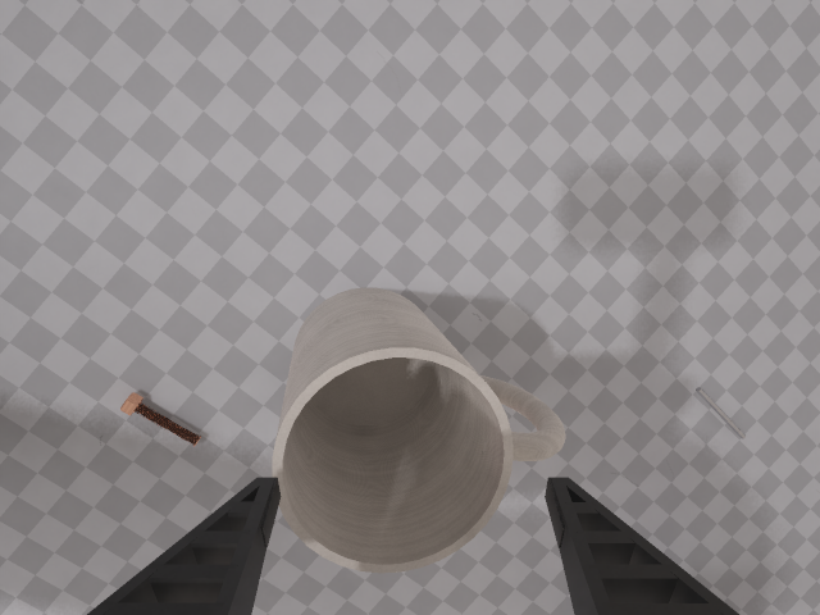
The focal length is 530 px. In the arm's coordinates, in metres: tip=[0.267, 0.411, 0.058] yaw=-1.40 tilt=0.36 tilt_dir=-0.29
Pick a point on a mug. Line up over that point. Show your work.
Mug: at (395, 436)
Where the gripper would land: (368, 347)
Offset right in the picture ≈ 0.010 m
Offset up in the picture ≈ -0.039 m
Picture right, in the arm's axes = (cos(yaw), sin(yaw)) = (cos(-1.40), sin(-1.40)) = (0.170, -0.985)
Picture up, in the arm's axes = (-sin(yaw), cos(yaw)) = (0.985, 0.170)
Move = offset right × picture right + offset up × picture up = 0.010 × (0.170, -0.985) + (-0.039) × (0.985, 0.170) = (-0.037, -0.016) m
Target = tip + move = (0.267, 0.411) + (-0.037, -0.016) = (0.230, 0.395) m
Length of the move = √((-0.037)² + (-0.016)²) = 0.040 m
Lined up before moving (within 0.02 m)? 0.040 ≥ 0.02, so no
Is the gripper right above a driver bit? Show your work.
Driver bit: at (720, 413)
Where the gripper would land: (368, 347)
Offset right in the picture ≈ 0.200 m
Offset up in the picture ≈ -0.049 m
Picture right, in the arm's axes = (cos(yaw), sin(yaw)) = (cos(-1.40), sin(-1.40)) = (0.170, -0.985)
Picture up, in the arm's axes = (-sin(yaw), cos(yaw)) = (0.985, 0.170)
Move = offset right × picture right + offset up × picture up = 0.200 × (0.170, -0.985) + (-0.049) × (0.985, 0.170) = (-0.014, -0.205) m
Target = tip + move = (0.267, 0.411) + (-0.014, -0.205) = (0.253, 0.206) m
Length of the move = √((-0.014)² + (-0.205)²) = 0.205 m
Lined up (within 0.02 m)? 0.205 ≥ 0.02, so no
